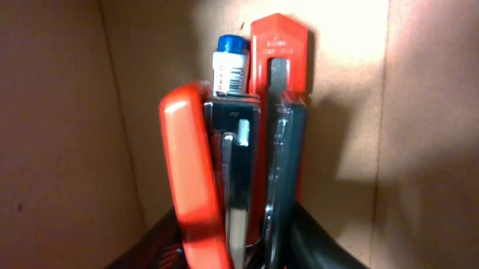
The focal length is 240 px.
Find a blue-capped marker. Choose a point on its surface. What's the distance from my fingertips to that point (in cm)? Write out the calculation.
Where the fingertips would meet: pixel (236, 222), depth ≈ 9.5 cm
Blue-capped marker: pixel (232, 53), depth ≈ 10.3 cm
Forward = object depth - fingertip depth = 10.3 - 9.5 = 0.8 cm
Right of the fingertips ≈ -0.2 cm
Down from the fingertips ≈ -6.9 cm
Total distance = sqrt(forward^2 + right^2 + down^2) = sqrt(0.8^2 + (-0.2)^2 + (-6.9)^2) = 6.9 cm
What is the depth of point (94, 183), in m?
0.110
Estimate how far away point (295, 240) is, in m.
0.074
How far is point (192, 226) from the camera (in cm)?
7.0
